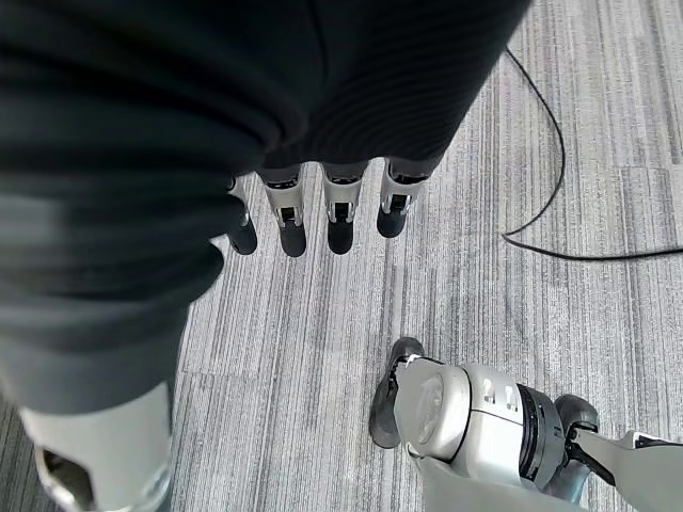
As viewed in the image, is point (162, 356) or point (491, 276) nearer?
point (162, 356)

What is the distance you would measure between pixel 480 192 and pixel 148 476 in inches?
27.07

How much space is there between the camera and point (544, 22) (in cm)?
72.0

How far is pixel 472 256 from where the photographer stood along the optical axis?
618 mm

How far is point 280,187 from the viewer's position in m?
0.14

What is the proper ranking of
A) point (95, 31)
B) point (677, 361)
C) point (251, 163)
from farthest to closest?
1. point (677, 361)
2. point (251, 163)
3. point (95, 31)

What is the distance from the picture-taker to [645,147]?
2.079 feet

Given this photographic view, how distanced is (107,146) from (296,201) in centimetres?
13.0

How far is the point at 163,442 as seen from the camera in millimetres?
72

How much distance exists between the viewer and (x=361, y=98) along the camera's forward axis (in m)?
0.06

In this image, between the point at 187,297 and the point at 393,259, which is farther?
the point at 393,259

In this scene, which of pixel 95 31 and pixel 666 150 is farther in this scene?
pixel 666 150

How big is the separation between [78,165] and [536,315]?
68.7cm

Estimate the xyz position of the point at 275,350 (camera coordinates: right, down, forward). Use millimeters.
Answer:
(-88, 139, 600)

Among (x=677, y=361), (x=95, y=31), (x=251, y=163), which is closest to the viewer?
(x=95, y=31)

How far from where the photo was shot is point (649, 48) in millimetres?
681

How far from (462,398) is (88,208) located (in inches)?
10.78

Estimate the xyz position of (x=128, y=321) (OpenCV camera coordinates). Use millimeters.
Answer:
(-32, 8, 55)

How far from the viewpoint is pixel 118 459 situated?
63 millimetres

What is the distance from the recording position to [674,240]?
595 mm

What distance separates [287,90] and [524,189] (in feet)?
2.33

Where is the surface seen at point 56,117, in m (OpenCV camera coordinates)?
(-0.032, -0.018, 0.040)

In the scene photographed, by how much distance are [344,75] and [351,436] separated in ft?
1.93
